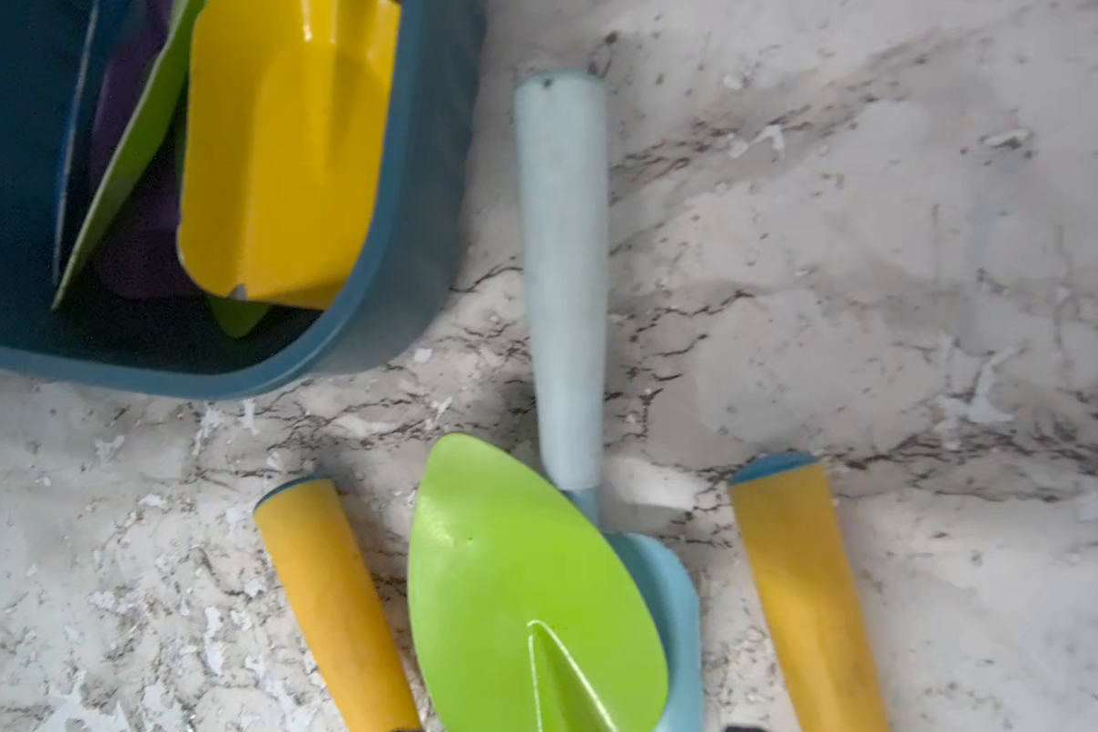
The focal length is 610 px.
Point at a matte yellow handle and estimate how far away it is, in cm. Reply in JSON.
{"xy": [786, 517], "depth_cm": 15.6}
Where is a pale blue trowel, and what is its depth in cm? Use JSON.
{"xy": [562, 101], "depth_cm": 14.9}
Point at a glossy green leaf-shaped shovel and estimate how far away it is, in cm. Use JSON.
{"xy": [538, 646], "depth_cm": 18.4}
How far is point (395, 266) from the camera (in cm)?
14.4
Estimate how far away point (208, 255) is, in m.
0.17
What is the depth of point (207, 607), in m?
0.22
